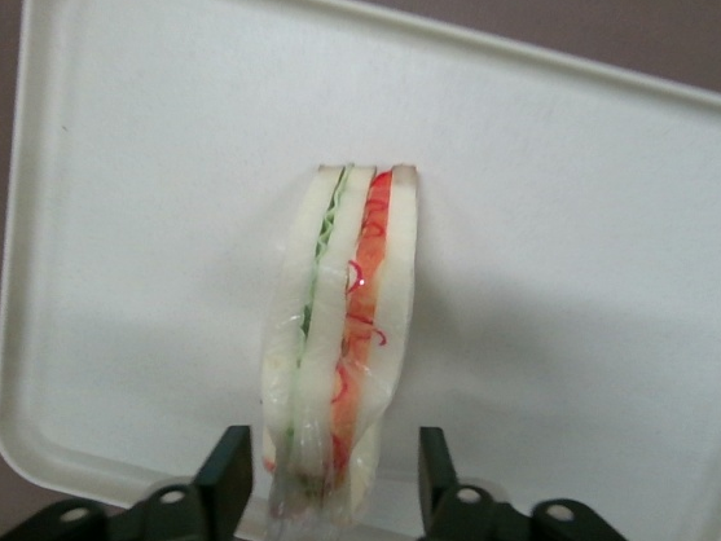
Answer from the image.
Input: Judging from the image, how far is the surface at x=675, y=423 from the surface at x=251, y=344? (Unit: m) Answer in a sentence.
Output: The vector from the surface at x=675, y=423 to the surface at x=251, y=344 has a length of 0.216 m.
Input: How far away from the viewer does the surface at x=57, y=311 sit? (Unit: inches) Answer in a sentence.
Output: The surface at x=57, y=311 sits 10.2 in from the camera.
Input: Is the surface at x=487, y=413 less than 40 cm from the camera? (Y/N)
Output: Y.
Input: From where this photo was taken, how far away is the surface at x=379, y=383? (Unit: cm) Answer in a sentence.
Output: Relative to the camera, the surface at x=379, y=383 sits at a depth of 16.7 cm.
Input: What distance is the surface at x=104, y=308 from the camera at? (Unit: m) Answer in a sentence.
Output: The camera is separated from the surface at x=104, y=308 by 0.256 m.
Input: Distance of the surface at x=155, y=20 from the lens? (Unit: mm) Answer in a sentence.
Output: The estimated depth of the surface at x=155, y=20 from the camera is 229 mm.
